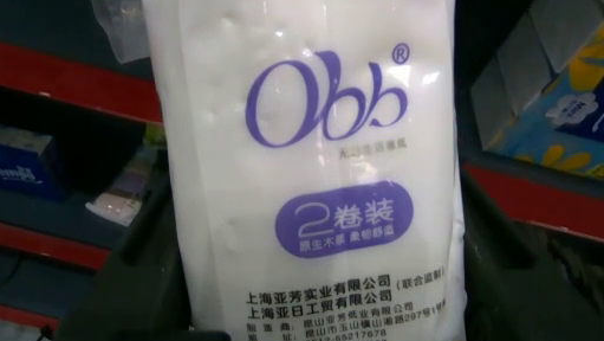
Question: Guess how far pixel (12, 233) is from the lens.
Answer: 25.7 inches

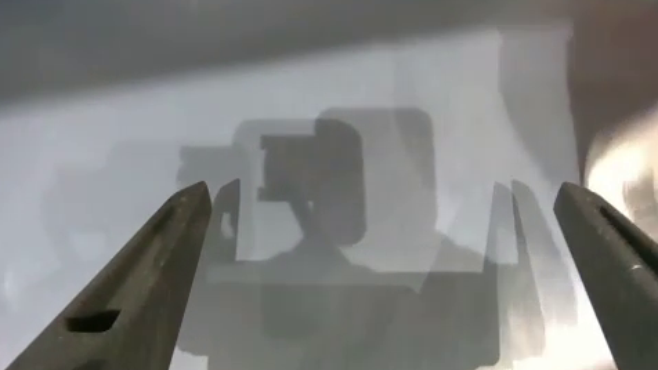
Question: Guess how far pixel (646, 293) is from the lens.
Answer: 3.1 inches

